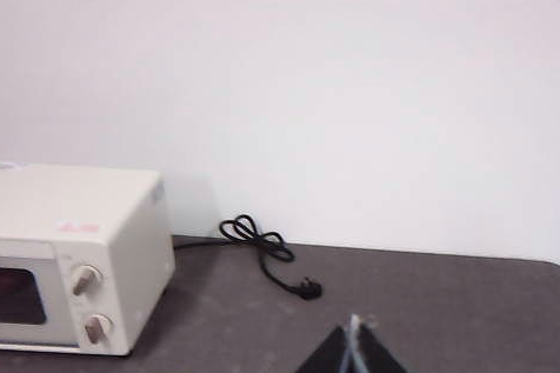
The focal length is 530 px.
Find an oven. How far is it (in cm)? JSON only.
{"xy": [62, 258], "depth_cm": 61.9}
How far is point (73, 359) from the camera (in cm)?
71.8
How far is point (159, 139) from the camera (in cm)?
90.8
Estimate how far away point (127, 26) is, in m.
0.813
